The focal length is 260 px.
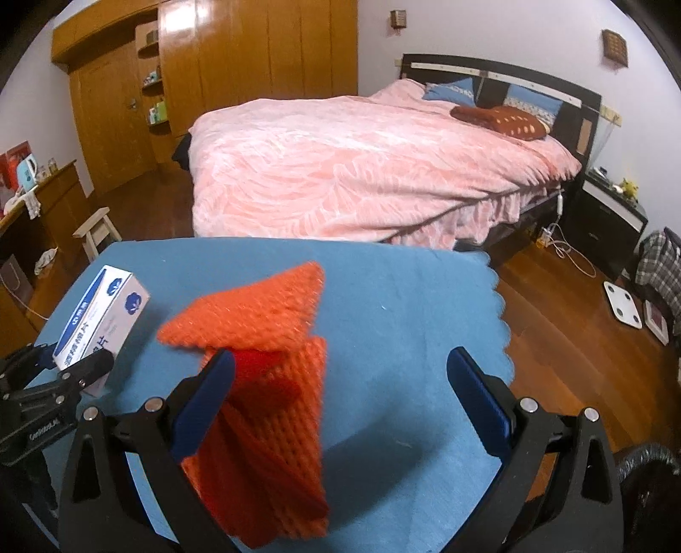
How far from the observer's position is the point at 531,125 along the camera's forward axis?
3.155 feet

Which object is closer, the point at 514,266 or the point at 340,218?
the point at 340,218

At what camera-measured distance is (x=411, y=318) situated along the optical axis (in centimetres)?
21.6

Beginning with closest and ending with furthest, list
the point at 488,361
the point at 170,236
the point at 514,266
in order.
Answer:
1. the point at 488,361
2. the point at 514,266
3. the point at 170,236

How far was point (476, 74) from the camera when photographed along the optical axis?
1.375m

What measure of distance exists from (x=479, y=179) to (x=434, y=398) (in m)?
0.627

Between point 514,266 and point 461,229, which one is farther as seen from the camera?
point 514,266

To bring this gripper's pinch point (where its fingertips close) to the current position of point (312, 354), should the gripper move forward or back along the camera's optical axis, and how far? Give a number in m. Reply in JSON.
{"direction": "forward", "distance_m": 0.042}

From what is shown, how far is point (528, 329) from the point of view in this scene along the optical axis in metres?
0.763

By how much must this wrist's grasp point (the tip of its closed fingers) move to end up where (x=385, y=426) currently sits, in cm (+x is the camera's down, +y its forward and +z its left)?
(6.0, 2.1, -2.8)

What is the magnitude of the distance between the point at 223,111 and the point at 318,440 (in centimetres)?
164.2

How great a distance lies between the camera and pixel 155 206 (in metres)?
1.633

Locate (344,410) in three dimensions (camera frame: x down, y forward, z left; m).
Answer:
(0.088, 0.160, -0.002)

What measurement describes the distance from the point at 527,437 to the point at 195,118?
9.937 feet

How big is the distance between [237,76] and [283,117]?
1987 mm

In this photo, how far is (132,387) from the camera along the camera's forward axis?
0.519 feet

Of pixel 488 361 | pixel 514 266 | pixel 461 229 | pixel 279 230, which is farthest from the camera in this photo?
pixel 514 266

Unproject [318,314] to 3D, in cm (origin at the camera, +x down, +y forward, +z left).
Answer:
(3.0, 22.3, 2.0)

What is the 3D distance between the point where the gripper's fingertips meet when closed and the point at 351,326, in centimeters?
8.3

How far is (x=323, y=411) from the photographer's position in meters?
0.159

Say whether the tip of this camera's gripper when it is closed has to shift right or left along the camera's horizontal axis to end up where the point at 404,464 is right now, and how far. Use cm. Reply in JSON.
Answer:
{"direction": "right", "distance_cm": 3.8}

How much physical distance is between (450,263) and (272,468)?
0.251 metres

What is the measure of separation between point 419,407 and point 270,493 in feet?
0.366

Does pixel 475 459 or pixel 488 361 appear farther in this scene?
pixel 488 361

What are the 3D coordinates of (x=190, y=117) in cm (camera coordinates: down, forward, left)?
(-166.3, 196.9, 155.3)

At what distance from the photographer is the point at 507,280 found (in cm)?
94.0

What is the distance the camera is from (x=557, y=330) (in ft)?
2.433
